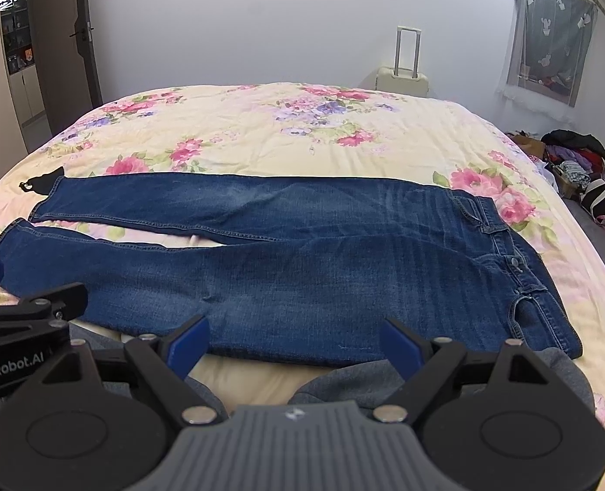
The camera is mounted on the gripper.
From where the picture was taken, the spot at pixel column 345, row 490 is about 0.038m away.
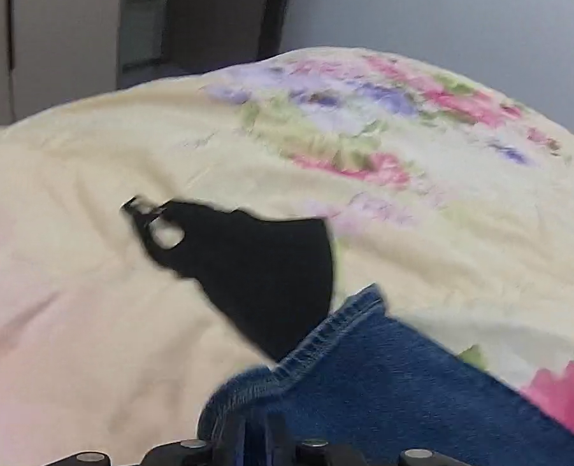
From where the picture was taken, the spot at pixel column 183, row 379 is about 0.228m away.
